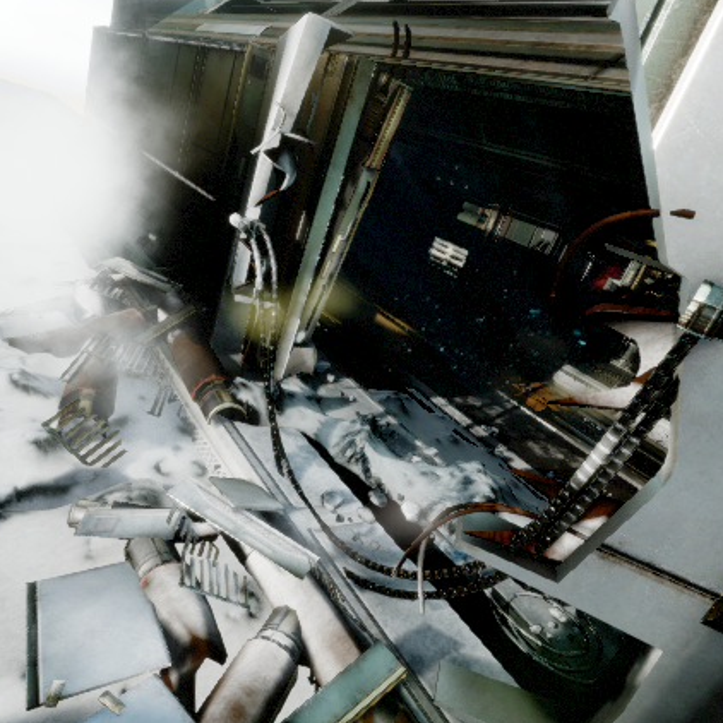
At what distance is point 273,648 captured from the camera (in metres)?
2.41

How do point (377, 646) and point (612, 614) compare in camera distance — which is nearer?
point (612, 614)

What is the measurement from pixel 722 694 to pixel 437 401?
17.2ft

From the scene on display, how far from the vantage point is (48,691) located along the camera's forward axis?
1.97 metres

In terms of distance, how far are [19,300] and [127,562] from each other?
4028 millimetres

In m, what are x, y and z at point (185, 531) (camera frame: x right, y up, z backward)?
(-0.99, -0.96, -2.96)

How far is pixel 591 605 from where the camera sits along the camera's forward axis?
207cm

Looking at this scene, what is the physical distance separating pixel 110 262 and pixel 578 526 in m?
5.89

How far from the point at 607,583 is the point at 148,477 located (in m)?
2.88

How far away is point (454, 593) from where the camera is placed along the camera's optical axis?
8.05ft

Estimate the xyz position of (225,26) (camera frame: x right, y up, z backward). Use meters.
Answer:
(-1.71, 4.09, -6.98)

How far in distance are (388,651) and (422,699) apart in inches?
10.6

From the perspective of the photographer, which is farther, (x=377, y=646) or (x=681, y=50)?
(x=377, y=646)

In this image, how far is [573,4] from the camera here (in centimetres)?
465

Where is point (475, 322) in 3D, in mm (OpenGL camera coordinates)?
(2252, 732, -11313)

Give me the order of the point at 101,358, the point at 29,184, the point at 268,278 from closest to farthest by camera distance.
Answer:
1. the point at 101,358
2. the point at 268,278
3. the point at 29,184

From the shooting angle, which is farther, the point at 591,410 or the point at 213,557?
the point at 591,410

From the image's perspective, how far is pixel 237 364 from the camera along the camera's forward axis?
4.96m

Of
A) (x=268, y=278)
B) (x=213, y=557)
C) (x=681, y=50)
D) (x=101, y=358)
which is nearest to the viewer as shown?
(x=681, y=50)

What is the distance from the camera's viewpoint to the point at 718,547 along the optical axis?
6.25 feet

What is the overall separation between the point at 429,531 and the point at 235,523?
125cm

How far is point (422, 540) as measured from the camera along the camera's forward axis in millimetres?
2319

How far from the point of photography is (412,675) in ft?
8.30
